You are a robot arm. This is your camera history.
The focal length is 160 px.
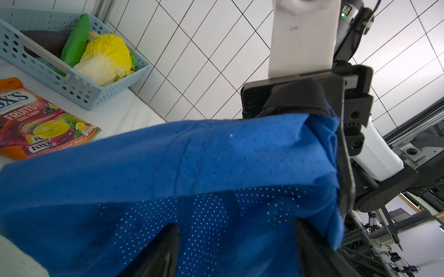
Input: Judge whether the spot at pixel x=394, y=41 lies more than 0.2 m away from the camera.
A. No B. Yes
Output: B.
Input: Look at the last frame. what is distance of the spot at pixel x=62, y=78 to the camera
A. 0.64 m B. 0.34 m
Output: B.
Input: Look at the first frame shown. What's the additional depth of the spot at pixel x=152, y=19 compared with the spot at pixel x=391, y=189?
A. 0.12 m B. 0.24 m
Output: B.
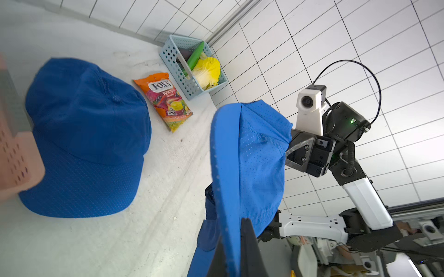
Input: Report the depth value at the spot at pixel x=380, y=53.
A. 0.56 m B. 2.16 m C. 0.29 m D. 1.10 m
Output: A.
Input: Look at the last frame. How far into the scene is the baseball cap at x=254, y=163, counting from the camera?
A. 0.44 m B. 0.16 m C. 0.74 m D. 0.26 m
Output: B.
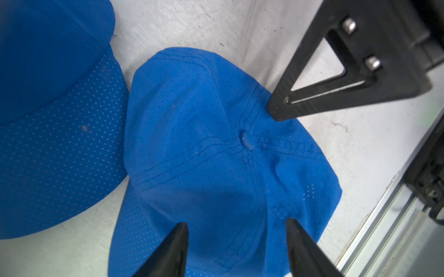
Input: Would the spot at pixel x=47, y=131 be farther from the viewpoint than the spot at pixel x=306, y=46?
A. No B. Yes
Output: B.
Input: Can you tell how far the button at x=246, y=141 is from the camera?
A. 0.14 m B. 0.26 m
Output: A.
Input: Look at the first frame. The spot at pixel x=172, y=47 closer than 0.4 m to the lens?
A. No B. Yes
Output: A.
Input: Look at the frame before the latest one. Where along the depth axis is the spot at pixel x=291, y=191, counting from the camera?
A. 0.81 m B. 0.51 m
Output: A.
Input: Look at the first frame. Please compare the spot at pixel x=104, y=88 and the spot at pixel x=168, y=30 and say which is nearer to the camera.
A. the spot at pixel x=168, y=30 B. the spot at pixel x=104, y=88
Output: B.
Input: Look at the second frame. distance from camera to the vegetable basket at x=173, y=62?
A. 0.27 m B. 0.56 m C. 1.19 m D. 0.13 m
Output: B.
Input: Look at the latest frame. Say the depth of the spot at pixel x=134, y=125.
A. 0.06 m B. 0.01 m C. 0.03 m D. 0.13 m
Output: D.
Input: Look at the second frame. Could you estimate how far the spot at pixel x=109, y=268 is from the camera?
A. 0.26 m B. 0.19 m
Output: A.
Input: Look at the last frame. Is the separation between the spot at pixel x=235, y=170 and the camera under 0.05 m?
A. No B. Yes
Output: A.
